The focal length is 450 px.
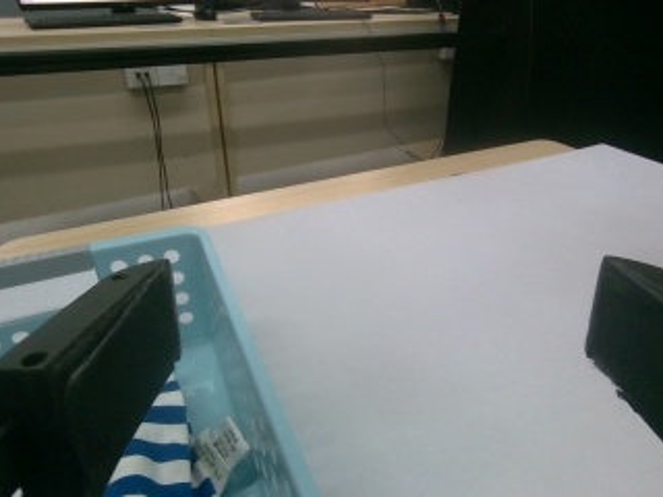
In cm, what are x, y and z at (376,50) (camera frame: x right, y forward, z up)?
(11.8, 117.7, 52.0)

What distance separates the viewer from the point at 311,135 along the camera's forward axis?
5.345 feet

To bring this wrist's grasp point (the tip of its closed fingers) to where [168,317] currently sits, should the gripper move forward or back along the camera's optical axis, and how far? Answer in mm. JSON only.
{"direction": "back", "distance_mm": 21}

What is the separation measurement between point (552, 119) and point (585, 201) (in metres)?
1.003

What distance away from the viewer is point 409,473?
23.1cm

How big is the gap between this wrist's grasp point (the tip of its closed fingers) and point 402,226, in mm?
344

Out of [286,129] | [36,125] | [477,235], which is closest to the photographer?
[477,235]

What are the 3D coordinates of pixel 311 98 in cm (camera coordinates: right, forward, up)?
(-6.7, 155.7, 52.0)

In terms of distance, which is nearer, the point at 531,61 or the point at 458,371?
the point at 458,371

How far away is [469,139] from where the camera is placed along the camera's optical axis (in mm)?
1502

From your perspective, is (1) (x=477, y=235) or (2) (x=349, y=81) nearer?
(1) (x=477, y=235)

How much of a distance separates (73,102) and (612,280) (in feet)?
4.738

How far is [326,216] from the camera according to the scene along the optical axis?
46.9 cm

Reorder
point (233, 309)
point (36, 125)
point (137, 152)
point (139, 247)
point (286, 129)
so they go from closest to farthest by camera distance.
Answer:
point (233, 309)
point (139, 247)
point (36, 125)
point (137, 152)
point (286, 129)

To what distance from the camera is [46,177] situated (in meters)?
1.294

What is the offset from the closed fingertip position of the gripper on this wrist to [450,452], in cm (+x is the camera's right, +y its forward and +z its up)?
(5.3, 12.7, -10.3)

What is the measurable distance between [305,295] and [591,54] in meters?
1.223

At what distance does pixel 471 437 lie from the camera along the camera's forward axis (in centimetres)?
24.8

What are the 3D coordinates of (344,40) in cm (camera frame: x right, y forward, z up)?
(3.4, 112.4, 52.3)

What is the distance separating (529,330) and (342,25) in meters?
1.366

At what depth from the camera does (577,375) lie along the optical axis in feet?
0.933

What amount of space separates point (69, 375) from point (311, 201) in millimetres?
490

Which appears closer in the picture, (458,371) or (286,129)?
(458,371)

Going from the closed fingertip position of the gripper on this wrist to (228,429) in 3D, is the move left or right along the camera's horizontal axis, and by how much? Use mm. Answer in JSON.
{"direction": "left", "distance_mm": 63}

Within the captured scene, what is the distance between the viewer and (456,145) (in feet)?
4.976

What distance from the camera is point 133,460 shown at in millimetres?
194

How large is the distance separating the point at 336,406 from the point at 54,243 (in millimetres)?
360
